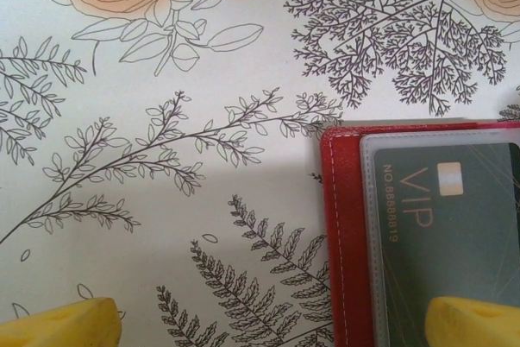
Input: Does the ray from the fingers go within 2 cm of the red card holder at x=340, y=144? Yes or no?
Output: no
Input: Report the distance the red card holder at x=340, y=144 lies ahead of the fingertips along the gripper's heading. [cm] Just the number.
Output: 3.7
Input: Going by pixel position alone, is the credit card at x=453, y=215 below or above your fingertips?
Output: above
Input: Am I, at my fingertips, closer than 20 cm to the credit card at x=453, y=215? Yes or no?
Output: yes
